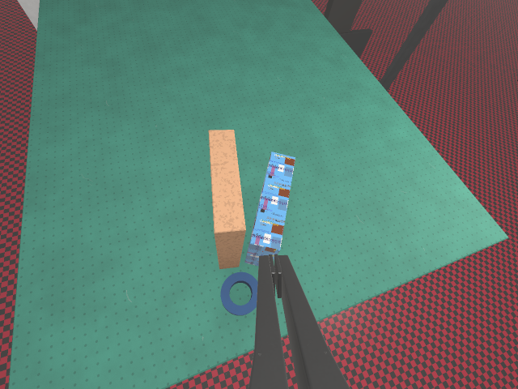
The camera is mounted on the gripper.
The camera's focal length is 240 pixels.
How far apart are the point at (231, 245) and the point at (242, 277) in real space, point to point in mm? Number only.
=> 104
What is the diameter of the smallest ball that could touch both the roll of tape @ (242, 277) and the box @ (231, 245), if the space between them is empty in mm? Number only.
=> 11
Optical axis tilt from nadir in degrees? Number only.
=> 29
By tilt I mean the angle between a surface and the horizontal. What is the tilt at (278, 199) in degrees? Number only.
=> 0
